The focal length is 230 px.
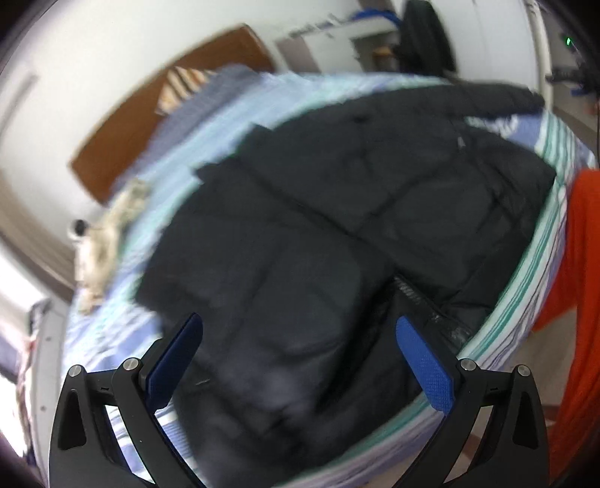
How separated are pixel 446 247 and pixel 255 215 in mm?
202

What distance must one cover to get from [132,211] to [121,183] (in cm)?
99.6

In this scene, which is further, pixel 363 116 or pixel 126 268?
pixel 126 268

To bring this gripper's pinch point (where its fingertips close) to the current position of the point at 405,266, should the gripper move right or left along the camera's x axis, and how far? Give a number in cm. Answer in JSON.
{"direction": "right", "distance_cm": 7.8}

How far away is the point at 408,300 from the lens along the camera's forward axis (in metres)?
0.158

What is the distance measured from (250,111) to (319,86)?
1.034 feet

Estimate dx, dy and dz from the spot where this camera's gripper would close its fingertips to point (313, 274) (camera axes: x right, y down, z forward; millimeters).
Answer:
(9, -17, 45)

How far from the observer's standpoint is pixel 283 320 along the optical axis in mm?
163

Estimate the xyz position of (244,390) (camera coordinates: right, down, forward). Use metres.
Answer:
(-0.041, 0.099, 0.142)

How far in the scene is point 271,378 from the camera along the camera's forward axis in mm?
140

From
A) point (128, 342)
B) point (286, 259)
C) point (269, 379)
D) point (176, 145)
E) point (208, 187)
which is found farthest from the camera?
point (176, 145)

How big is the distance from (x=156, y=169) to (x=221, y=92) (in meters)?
0.685

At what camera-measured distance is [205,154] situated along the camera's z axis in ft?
2.262

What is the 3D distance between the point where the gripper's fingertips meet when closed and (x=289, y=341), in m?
0.034

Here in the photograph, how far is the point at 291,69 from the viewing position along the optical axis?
165.3 centimetres

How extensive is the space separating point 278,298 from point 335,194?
0.115 meters

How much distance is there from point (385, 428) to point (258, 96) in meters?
1.286

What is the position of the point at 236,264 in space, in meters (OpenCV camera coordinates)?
(-0.065, 0.013, 0.228)

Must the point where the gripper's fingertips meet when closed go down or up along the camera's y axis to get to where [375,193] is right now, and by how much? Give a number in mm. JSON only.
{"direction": "up", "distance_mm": 87}

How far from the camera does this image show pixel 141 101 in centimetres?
116.2

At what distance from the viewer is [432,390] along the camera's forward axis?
0.065 meters

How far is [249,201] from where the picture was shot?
0.961 ft

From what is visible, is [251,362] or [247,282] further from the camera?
[247,282]

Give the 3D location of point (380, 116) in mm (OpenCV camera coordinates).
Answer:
(127, -217, 316)

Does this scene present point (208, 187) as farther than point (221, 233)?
Yes

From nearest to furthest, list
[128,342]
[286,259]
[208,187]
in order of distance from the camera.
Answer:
[286,259]
[128,342]
[208,187]

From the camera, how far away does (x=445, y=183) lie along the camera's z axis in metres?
0.185
